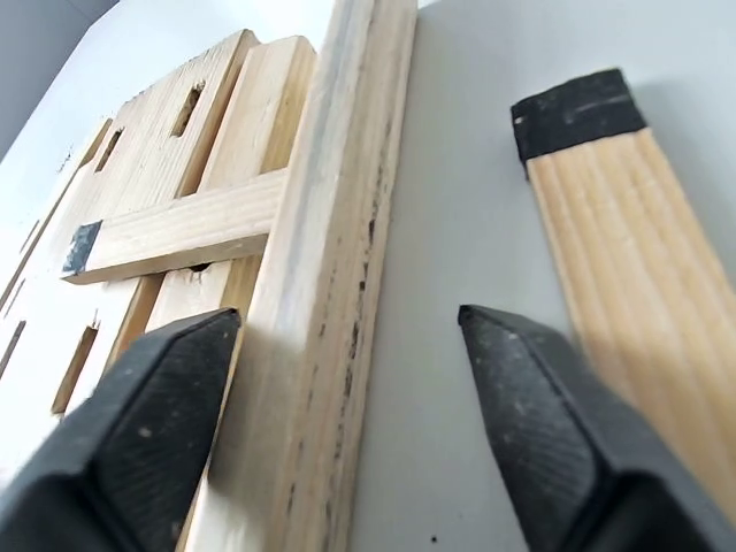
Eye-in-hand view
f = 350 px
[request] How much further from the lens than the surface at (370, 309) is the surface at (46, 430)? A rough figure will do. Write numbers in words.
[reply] three centimetres
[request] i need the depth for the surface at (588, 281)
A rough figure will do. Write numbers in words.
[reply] eight centimetres
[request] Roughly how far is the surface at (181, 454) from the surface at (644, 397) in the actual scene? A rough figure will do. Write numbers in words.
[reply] nine centimetres
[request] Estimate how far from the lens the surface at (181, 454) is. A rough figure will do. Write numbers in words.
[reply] seven centimetres
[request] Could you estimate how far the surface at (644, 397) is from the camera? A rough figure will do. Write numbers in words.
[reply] seven centimetres
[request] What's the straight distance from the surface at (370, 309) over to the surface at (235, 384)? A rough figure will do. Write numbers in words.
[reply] four centimetres
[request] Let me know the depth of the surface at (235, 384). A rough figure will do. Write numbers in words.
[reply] nine centimetres
